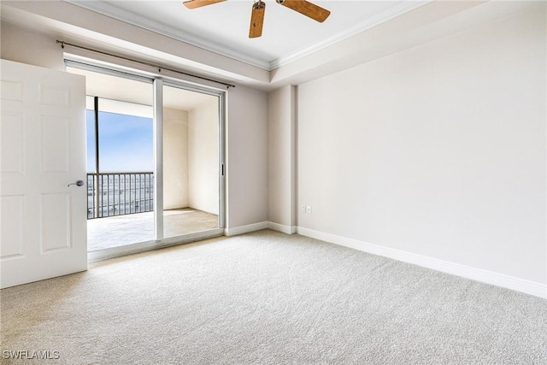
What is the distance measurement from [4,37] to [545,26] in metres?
4.86

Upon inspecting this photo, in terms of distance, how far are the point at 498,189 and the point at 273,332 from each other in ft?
8.00

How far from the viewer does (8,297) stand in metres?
2.29

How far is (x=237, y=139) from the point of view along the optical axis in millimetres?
4465

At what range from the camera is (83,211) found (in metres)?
2.86

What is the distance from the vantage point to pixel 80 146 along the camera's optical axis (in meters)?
2.83

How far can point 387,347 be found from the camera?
170 centimetres

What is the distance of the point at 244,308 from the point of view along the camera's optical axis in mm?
2174

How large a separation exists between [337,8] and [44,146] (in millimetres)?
3217

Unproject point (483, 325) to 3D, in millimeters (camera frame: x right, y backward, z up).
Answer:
(1505, -1935, -1024)

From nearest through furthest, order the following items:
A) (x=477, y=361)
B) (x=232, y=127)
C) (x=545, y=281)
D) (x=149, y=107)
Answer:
(x=477, y=361) < (x=545, y=281) < (x=149, y=107) < (x=232, y=127)

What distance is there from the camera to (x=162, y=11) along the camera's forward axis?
9.28ft

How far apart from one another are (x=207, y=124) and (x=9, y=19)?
7.68ft

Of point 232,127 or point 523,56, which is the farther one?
point 232,127

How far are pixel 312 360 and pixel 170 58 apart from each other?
3.48m

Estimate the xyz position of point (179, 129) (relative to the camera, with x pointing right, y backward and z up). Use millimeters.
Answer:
(-1380, -3977, 781)

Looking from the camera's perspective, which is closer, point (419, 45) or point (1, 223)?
point (1, 223)

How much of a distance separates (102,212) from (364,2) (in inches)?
161

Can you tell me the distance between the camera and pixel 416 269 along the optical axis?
9.77 ft

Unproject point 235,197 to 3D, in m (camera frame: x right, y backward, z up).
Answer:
(-0.63, -4.48, -0.26)

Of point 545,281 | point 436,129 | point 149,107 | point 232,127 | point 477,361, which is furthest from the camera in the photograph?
point 232,127

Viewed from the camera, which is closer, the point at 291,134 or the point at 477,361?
the point at 477,361

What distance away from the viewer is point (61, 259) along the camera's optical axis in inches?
108
